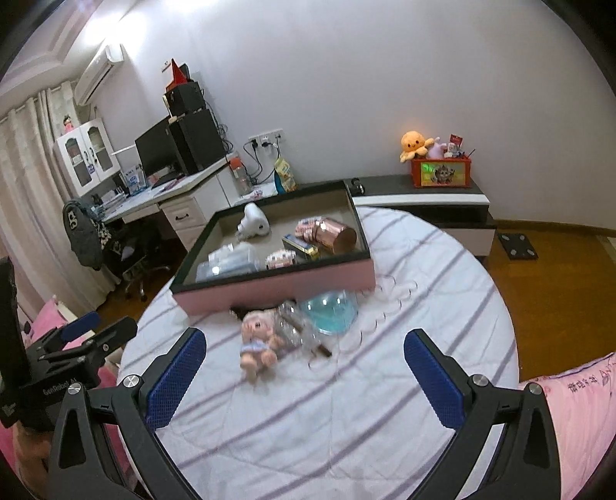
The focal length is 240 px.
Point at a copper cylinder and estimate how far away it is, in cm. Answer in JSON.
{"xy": [334, 235], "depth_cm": 31.7}
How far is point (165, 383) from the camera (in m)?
0.07
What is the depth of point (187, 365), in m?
0.09
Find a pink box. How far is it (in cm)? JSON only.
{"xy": [347, 271], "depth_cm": 27.0}
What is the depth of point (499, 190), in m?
1.08
